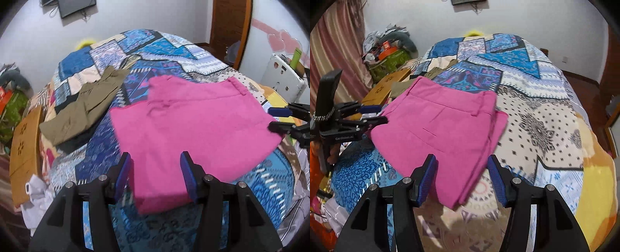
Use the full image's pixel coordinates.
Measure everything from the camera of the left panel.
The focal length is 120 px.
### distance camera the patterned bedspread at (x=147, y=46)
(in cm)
Estimated at 53.2 centimeters.

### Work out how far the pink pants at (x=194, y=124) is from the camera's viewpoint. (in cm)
The depth is 14.4 centimeters.

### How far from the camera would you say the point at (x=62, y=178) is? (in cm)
Around 21.4 centimeters.

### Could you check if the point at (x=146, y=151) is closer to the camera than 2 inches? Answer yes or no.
no

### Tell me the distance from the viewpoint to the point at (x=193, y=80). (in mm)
It's roughly 313 millimeters from the lens.

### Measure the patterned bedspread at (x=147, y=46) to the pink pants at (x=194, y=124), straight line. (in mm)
approx 573 millimeters

